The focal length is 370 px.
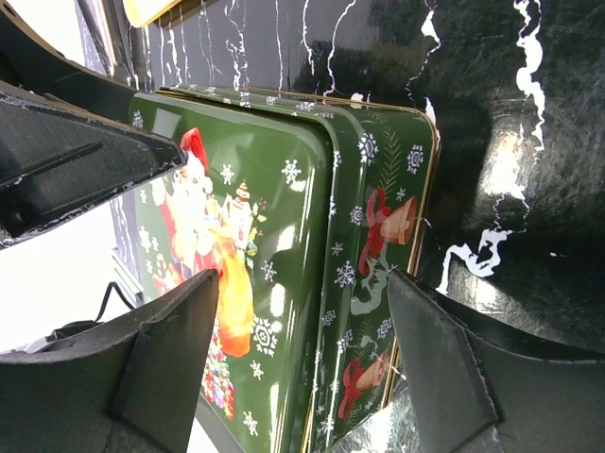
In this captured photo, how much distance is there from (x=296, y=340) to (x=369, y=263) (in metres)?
0.04

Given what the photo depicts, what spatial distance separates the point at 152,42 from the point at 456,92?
341 mm

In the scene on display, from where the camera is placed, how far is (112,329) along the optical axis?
0.09 meters

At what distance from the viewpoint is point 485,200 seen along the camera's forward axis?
13.9cm

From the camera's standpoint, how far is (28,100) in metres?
0.14

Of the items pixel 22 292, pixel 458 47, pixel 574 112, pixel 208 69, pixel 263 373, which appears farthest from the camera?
pixel 22 292

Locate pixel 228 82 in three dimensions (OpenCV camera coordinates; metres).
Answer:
(-0.057, -0.108, 0.268)

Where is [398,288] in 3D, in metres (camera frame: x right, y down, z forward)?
(0.033, 0.021, 0.133)

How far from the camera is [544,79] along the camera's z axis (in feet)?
0.38

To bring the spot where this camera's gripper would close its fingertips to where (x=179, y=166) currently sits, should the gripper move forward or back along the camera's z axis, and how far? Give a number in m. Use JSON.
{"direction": "forward", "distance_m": 0.028}

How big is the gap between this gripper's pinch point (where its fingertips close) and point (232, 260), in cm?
3.5

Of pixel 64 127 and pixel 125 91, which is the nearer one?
pixel 64 127

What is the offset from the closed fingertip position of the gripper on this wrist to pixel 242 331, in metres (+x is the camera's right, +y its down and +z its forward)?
(-0.027, 0.027, 0.019)

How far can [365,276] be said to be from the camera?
0.486ft

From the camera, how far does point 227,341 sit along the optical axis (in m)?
0.18

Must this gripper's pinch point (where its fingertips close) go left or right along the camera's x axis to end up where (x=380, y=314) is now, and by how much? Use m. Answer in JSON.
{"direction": "right", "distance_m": 0.035}

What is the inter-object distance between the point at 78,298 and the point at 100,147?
2.515ft

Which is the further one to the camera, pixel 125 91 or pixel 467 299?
pixel 125 91

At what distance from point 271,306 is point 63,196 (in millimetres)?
106

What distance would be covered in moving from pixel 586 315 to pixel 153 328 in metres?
0.13

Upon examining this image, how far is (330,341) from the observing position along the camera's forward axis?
14.9cm

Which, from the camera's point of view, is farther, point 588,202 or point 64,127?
point 64,127

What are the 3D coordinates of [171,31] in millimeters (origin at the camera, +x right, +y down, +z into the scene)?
(-121, -178, 328)

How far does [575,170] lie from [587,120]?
15 millimetres

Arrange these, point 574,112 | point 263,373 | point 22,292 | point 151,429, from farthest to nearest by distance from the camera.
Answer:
1. point 22,292
2. point 263,373
3. point 574,112
4. point 151,429

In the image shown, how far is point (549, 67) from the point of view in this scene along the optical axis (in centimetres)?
11.4

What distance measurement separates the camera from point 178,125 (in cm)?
18.1
